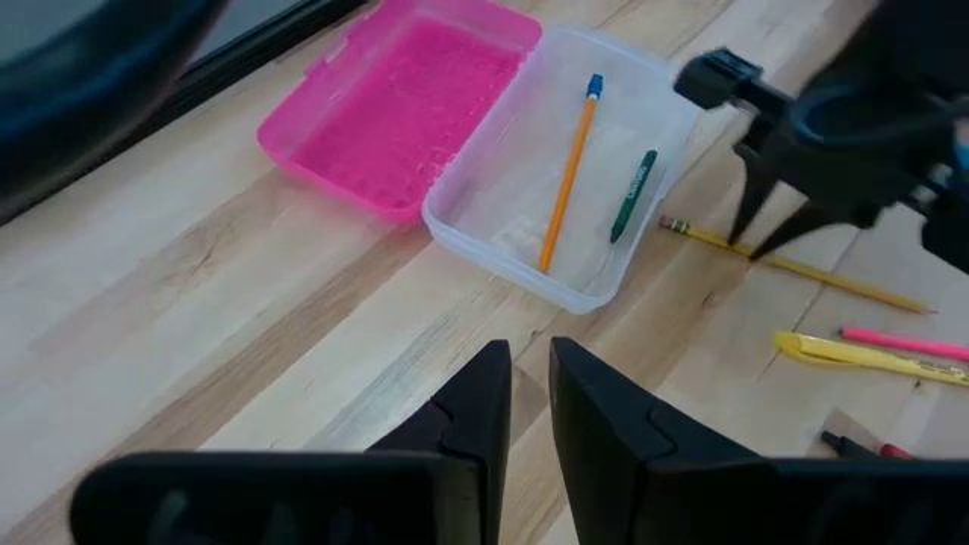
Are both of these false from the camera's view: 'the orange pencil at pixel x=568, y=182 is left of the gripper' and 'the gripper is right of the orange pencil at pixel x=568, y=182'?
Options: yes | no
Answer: yes
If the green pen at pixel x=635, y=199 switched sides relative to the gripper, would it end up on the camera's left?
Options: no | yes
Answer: yes
